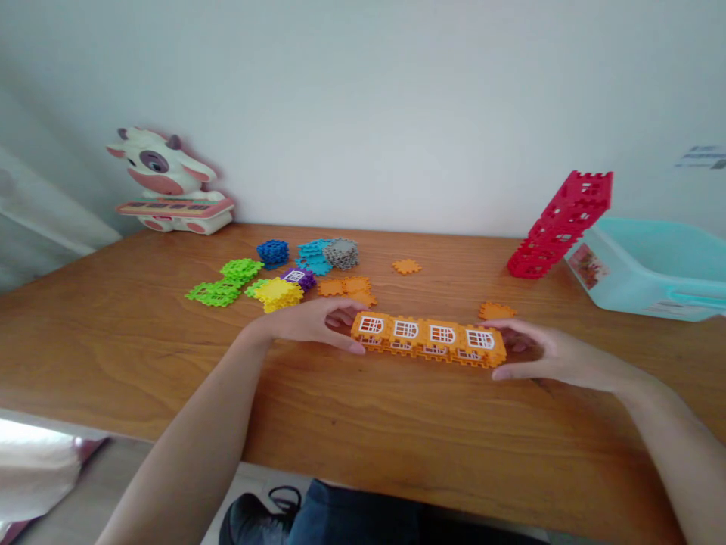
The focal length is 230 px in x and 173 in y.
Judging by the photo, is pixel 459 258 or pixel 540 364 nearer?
pixel 540 364

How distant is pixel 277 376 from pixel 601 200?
1.868ft

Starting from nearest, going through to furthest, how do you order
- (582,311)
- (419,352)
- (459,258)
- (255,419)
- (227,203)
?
(255,419)
(419,352)
(582,311)
(459,258)
(227,203)

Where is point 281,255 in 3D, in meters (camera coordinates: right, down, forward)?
(-0.183, -0.052, 0.524)

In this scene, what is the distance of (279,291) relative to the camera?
1.236 feet

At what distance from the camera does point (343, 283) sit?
0.47 meters

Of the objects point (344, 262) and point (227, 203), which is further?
point (227, 203)

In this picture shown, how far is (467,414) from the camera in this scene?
28.5 centimetres

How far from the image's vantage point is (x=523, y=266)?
0.46 m

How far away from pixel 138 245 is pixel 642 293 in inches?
42.53

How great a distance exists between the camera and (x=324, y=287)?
465mm

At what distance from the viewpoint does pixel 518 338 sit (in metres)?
0.35

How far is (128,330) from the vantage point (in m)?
0.39

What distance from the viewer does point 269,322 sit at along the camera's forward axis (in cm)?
28.5

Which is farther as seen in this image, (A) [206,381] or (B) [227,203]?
(B) [227,203]

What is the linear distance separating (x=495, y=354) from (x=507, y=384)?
64mm

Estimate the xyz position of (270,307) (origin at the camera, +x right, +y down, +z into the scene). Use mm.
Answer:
(-148, 73, 375)

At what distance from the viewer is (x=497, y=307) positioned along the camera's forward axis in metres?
0.41

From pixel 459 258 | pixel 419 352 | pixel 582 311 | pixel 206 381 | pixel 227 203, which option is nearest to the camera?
pixel 206 381

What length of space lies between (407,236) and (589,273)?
1.257 feet

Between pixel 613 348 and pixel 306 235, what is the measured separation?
676 millimetres

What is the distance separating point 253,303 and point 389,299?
0.832ft

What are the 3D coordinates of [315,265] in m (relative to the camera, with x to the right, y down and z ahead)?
(-0.106, -0.022, 0.522)
